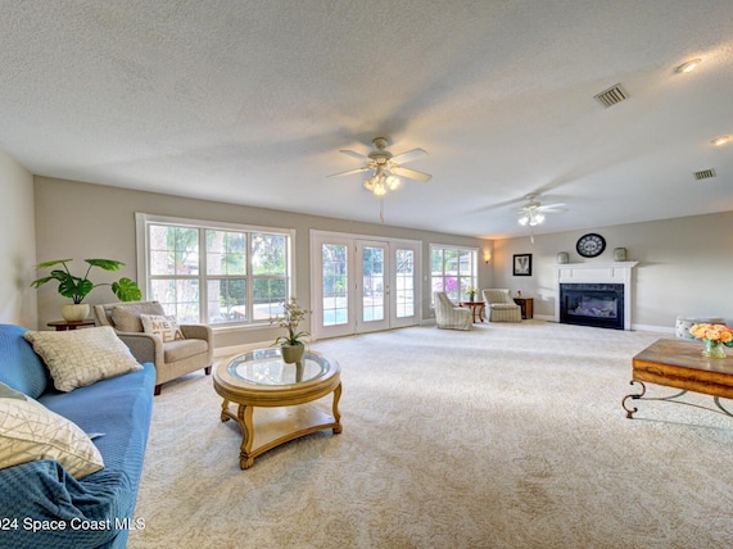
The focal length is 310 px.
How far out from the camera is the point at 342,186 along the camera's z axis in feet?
12.7

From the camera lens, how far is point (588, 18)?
1363mm

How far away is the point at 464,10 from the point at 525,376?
11.1 ft

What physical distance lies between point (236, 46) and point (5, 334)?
82.5 inches

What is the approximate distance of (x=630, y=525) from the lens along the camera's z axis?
140 cm

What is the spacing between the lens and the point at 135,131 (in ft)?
8.13

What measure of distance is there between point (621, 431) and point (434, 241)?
18.3 feet

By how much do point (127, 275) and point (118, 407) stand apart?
2.93 meters

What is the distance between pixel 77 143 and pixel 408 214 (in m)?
4.26

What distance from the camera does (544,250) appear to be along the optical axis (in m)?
7.68

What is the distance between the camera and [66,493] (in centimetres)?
88

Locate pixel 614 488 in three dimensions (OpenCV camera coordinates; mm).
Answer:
(1357, 1164, 1633)

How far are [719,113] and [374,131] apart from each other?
8.43 ft

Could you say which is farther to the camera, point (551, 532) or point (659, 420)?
point (659, 420)

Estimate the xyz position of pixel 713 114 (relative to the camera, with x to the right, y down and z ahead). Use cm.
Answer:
(260, -120, 220)

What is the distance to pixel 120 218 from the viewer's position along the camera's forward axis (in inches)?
156

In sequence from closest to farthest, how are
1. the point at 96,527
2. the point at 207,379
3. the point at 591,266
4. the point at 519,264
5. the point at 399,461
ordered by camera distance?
the point at 96,527
the point at 399,461
the point at 207,379
the point at 591,266
the point at 519,264

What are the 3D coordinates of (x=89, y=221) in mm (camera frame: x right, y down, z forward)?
(-3197, -620, 3797)

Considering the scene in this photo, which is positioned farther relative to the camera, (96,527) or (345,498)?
(345,498)

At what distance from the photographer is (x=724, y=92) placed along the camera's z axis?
194cm

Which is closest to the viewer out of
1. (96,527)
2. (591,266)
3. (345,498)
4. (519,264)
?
(96,527)

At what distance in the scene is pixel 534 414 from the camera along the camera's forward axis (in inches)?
98.2

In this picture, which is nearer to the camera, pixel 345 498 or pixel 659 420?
pixel 345 498
